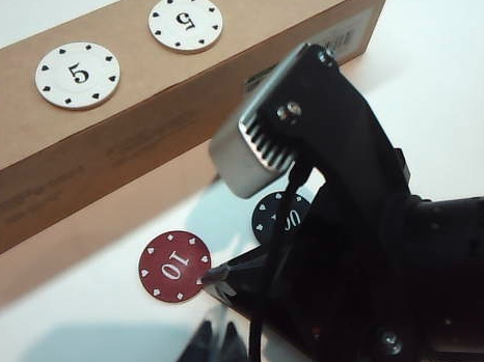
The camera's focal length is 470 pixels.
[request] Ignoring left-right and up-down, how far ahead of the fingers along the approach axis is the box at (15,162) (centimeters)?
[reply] Approx. 11.2 centimeters.
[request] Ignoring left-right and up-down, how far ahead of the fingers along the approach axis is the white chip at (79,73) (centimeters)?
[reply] Approx. 15.2 centimeters.
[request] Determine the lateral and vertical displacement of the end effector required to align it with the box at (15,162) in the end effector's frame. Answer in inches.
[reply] Left 3.9 inches, down 0.9 inches.
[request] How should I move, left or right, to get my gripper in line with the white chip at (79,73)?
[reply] Left.
